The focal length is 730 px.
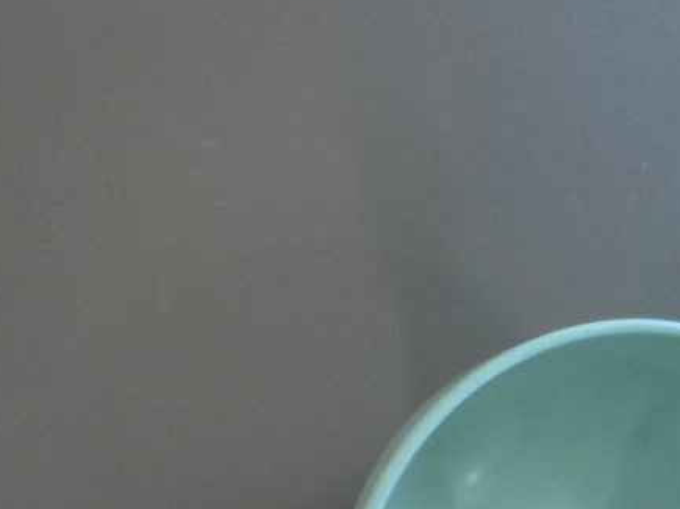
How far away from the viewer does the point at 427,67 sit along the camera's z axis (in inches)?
9.08

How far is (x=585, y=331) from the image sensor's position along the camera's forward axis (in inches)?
7.18

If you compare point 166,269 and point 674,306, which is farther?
point 674,306

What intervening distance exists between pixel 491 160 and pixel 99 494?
15.7 centimetres

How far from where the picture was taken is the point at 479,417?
0.19 meters

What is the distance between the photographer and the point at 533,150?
0.24m

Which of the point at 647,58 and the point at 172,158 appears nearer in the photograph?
the point at 172,158

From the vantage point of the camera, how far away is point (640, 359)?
0.19m

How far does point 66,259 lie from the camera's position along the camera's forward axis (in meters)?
0.21

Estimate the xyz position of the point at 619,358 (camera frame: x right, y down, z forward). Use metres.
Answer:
(0.070, 0.026, 0.189)

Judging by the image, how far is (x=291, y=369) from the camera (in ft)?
0.72

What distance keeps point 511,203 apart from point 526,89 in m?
0.04

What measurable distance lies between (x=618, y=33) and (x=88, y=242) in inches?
7.13

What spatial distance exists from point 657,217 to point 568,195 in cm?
3.1

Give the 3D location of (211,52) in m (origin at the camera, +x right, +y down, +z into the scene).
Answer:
(-0.039, -0.061, 0.218)

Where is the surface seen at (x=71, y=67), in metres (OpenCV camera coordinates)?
(-0.079, -0.055, 0.210)

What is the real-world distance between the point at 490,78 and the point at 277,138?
0.07 metres

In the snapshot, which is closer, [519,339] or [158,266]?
[158,266]

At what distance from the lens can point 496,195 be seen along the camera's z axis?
23.4cm

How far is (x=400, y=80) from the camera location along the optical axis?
0.23m
